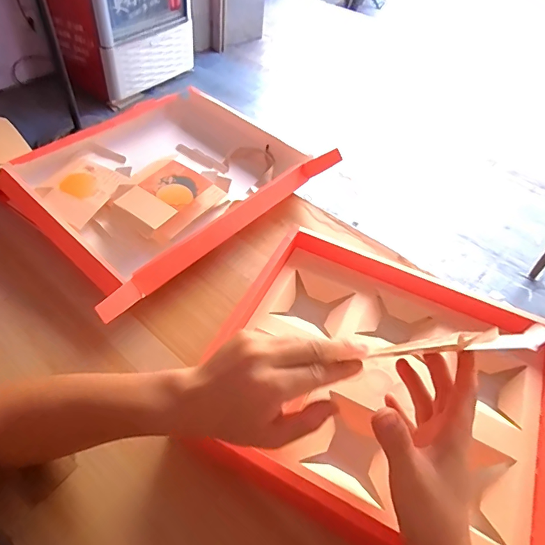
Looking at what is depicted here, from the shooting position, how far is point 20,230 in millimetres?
626

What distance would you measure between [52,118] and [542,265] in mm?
2340

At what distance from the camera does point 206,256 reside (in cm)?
61.9

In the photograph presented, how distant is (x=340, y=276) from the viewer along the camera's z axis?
616 mm

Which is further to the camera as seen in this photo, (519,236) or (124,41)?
(124,41)

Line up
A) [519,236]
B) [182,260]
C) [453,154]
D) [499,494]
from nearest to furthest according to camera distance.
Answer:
1. [499,494]
2. [182,260]
3. [519,236]
4. [453,154]

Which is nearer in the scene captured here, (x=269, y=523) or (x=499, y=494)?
(x=269, y=523)

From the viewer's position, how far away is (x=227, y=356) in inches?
14.14

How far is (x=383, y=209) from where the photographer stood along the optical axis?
80.27 inches

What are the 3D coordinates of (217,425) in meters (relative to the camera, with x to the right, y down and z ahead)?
(-0.047, 0.128, 0.355)

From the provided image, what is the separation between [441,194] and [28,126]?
2.12 meters

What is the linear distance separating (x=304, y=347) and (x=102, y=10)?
230.0cm

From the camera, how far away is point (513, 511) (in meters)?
0.44

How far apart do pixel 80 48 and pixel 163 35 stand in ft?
1.61

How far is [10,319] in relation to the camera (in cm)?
56.7

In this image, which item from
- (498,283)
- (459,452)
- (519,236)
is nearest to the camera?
(459,452)

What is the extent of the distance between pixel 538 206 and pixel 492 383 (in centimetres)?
195.0

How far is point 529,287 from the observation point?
1.81 meters

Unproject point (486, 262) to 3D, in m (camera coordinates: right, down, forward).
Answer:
(0.869, -0.041, 1.850)

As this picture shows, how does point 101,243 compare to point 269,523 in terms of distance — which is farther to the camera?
point 101,243

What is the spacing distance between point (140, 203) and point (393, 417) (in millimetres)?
482

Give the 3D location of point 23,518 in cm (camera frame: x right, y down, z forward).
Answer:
(-24.8, 24.5, 40.3)

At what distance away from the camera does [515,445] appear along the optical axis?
48.3cm
